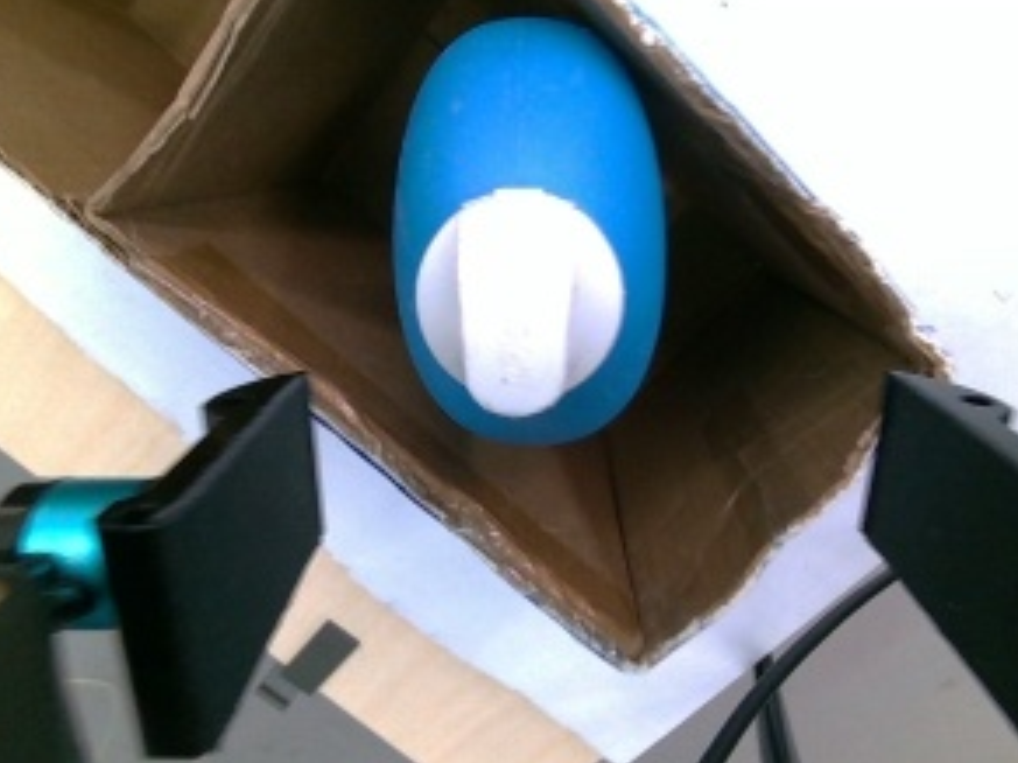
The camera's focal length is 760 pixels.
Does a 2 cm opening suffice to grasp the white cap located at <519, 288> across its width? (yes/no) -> No.
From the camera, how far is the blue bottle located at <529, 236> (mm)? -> 110 mm from the camera.
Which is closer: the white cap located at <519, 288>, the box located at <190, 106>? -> The white cap sits closer.
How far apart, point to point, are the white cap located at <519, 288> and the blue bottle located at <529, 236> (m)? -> I'd say 0.008 m.
